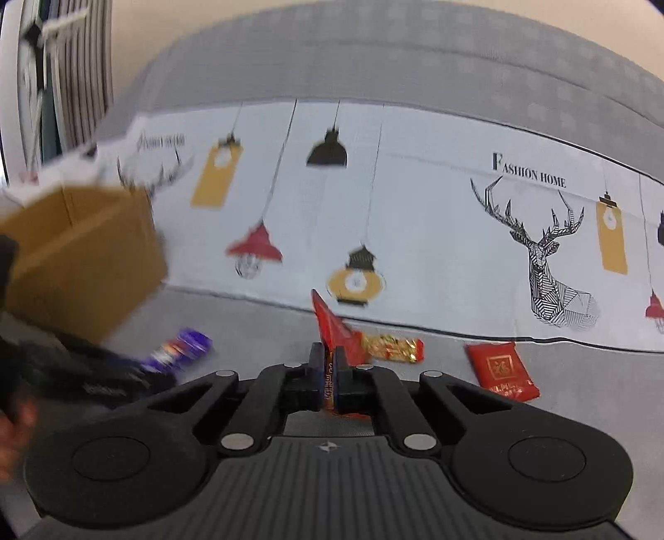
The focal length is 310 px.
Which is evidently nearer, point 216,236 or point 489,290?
point 489,290

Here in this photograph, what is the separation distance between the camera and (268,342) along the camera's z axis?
0.973ft

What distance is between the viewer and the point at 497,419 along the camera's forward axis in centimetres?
6.1

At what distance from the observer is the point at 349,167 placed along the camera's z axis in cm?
38.9

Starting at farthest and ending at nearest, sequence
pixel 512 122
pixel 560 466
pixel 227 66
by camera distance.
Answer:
pixel 227 66 > pixel 512 122 > pixel 560 466

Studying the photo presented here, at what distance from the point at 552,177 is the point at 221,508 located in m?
0.493

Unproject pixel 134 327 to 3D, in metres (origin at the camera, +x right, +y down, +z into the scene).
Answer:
(-0.228, 0.052, 0.306)

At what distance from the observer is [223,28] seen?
0.472 meters

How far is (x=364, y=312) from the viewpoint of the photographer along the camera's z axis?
12.75 inches

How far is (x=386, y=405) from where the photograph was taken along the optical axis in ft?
0.240

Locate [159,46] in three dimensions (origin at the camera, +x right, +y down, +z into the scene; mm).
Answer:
(-543, -743, 655)

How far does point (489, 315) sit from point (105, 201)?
0.512m

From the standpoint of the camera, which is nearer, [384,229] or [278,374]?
[278,374]

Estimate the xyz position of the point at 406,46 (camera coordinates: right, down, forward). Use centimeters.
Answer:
(12.0, -38.1, 38.7)

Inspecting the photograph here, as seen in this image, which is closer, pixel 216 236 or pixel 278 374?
pixel 278 374

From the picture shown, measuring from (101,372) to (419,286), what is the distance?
30.5 centimetres

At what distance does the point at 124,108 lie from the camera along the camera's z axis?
55.3 centimetres

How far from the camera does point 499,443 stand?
52mm

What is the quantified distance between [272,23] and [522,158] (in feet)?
1.678

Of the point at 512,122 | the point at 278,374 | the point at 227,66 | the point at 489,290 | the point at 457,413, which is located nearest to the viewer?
the point at 457,413

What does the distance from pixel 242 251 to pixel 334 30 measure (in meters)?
0.416

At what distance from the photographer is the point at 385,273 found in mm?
345

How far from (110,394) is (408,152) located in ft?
1.350
